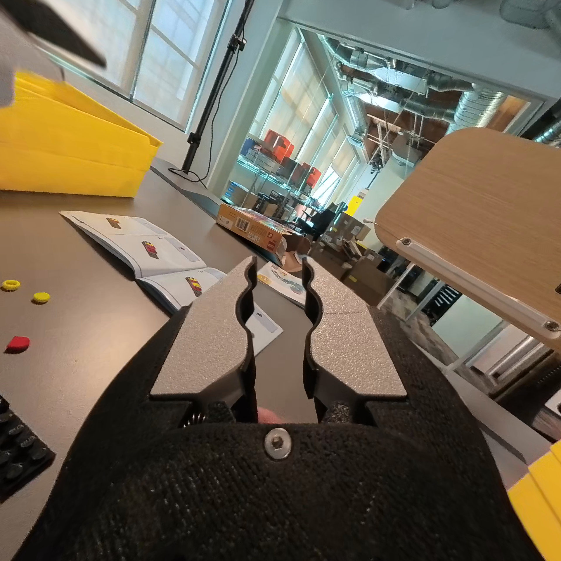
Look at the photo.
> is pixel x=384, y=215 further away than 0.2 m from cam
Yes.
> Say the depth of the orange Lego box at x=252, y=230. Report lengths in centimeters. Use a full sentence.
The distance from the camera to the orange Lego box at x=252, y=230 is 48.4 cm.
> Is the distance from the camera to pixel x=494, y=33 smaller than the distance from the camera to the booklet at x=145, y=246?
No.
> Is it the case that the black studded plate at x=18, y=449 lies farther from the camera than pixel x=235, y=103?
No.
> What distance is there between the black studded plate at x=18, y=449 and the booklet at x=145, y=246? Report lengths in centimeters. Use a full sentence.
A straight line from the black studded plate at x=18, y=449 to the booklet at x=145, y=246 would be 21.0 cm long.
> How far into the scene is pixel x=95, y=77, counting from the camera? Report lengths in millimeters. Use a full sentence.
From the lens, pixel x=95, y=77 is about 2155 mm away.
